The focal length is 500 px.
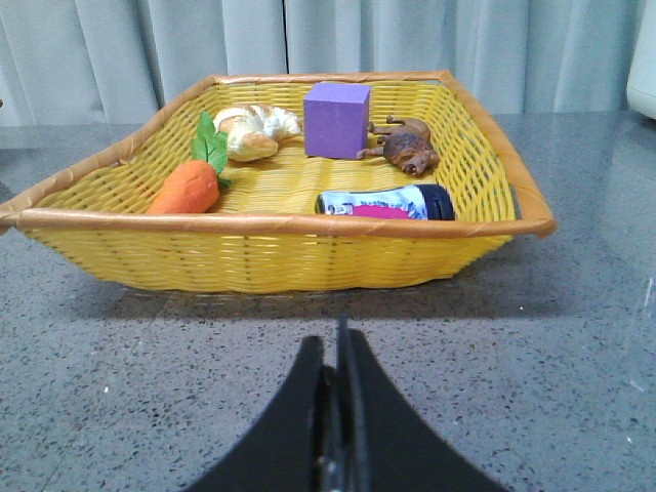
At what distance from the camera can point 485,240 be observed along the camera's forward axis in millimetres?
249

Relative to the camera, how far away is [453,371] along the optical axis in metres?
0.241

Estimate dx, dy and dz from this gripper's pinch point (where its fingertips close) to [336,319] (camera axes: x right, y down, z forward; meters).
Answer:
(0.004, 0.016, 0.166)

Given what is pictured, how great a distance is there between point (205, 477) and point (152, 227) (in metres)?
0.201

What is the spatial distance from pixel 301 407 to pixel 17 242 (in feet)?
1.290

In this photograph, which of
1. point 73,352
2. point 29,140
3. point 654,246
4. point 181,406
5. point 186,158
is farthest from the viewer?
point 29,140

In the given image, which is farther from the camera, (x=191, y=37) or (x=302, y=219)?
(x=191, y=37)

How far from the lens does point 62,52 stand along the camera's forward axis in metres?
0.734

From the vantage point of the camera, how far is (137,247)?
0.265m

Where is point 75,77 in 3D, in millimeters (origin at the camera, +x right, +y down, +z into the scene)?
(-367, -231, 750)

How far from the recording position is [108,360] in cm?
26.0

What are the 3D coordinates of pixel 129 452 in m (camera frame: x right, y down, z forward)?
(-0.079, 0.088, 0.206)

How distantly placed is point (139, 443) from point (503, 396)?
0.157 m

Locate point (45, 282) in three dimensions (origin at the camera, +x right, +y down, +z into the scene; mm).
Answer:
(-184, 32, 336)

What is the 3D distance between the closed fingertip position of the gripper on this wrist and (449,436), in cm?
11.3

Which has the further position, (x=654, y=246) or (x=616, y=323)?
(x=654, y=246)

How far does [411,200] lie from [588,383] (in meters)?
0.130

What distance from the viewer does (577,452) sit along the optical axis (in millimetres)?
197

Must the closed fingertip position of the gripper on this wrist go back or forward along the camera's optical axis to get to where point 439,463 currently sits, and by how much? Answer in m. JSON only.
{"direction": "back", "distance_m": 0.051}

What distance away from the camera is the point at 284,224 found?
9.64 inches

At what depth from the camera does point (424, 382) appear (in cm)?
23.4

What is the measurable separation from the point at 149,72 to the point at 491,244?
0.650 meters

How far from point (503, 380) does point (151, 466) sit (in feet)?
0.512

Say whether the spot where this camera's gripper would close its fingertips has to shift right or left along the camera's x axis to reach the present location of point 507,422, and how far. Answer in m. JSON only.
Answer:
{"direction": "right", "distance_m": 0.073}

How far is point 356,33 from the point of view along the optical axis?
70.0 cm

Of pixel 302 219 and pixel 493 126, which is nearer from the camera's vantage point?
pixel 302 219

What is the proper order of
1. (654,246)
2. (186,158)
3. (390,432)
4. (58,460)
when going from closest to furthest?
1. (390,432)
2. (58,460)
3. (654,246)
4. (186,158)
